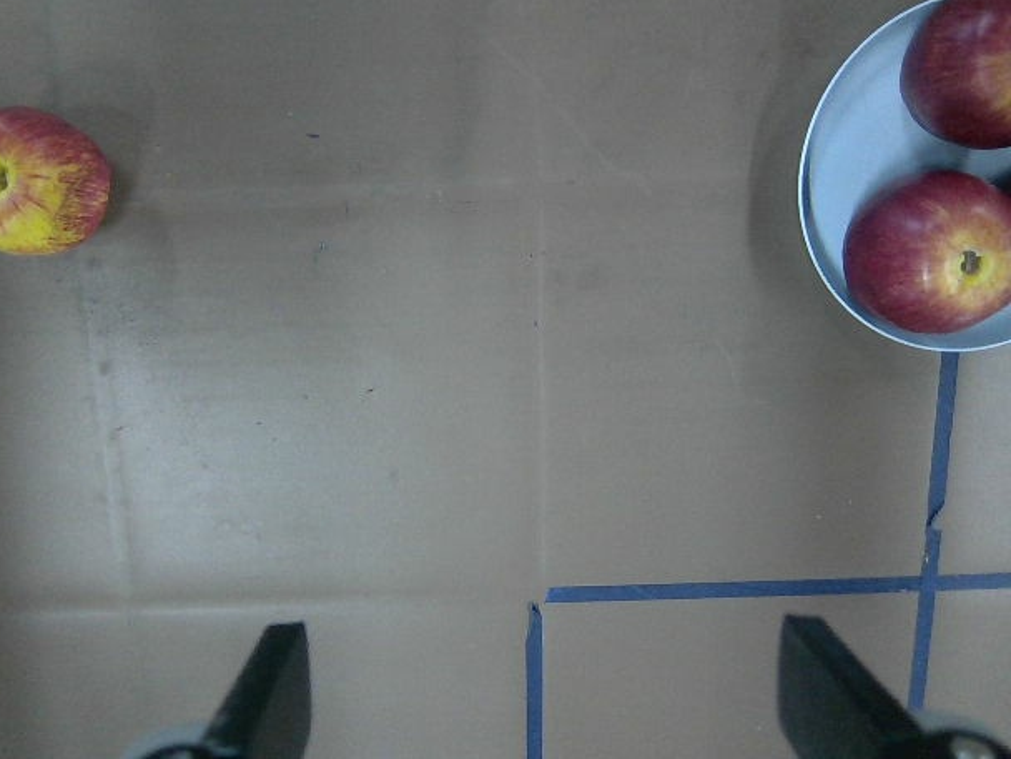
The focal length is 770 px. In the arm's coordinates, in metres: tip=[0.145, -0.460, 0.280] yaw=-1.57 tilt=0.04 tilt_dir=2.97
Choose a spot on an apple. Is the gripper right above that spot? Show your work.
Apple: pixel (25, 175)
Spot straight below the gripper: (508, 398)
Error right in the picture ~ -0.221 m
Error up in the picture ~ 0.121 m
Picture right, in the arm's axes = (cos(yaw), sin(yaw)) = (cos(-1.57), sin(-1.57)) = (0.001, -1.000)
Picture up, in the arm's axes = (-sin(yaw), cos(yaw)) = (1.000, 0.001)
Move = error right * picture right + error up * picture up = -0.221 * (0.001, -1.000) + 0.121 * (1.000, 0.001) = (0.121, 0.221) m
Goal = tip + move = (0.145, -0.460) + (0.121, 0.221) = (0.266, -0.239) m
Length of the move = sqrt(0.121**2 + 0.221**2) = 0.252 m
Lined up (within 0.02 m)? 0.252 >= 0.02, so no
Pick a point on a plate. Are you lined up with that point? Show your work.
Plate: pixel (865, 142)
Spot straight below the gripper: (508, 398)
Error right in the picture ~ 0.190 m
Error up in the picture ~ 0.136 m
Picture right, in the arm's axes = (cos(yaw), sin(yaw)) = (cos(-1.57), sin(-1.57)) = (0.001, -1.000)
Picture up, in the arm's axes = (-sin(yaw), cos(yaw)) = (1.000, 0.001)
Move = error right * picture right + error up * picture up = 0.190 * (0.001, -1.000) + 0.136 * (1.000, 0.001) = (0.136, -0.190) m
Goal = tip + move = (0.145, -0.460) + (0.136, -0.190) = (0.281, -0.650) m
Length of the move = sqrt(0.136**2 + (-0.190)**2) = 0.234 m
Lined up (within 0.02 m)? 0.234 >= 0.02, so no
